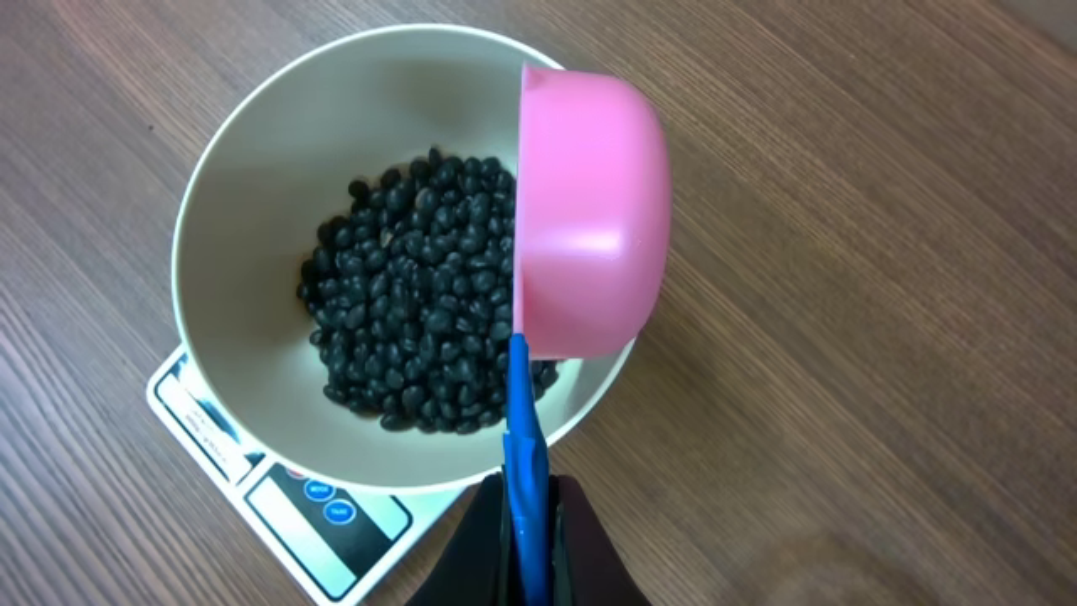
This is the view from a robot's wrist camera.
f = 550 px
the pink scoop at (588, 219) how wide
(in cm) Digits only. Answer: 3.6
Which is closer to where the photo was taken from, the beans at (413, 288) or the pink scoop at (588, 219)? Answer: pink scoop
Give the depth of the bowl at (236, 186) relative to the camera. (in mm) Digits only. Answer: 208
